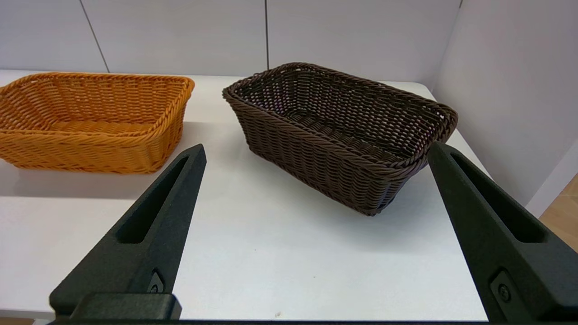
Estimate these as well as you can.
> Which is nearer to us in this shot, point (x=37, y=173) or point (x=325, y=32)?
A. point (x=325, y=32) B. point (x=37, y=173)
B
> Tell me the distance from the camera to point (x=216, y=303).
A. 117 millimeters B. 266 millimeters C. 77 millimeters D. 176 millimeters
B
> Depth estimate for point (x=396, y=184), please.
A. 186 millimeters B. 304 millimeters C. 114 millimeters
B
> depth of point (x=215, y=240)
A. 191 millimeters B. 320 millimeters
B
> From the camera's point of view, is point (x=473, y=30) or point (x=230, y=274) farther away?
A. point (x=230, y=274) B. point (x=473, y=30)
B
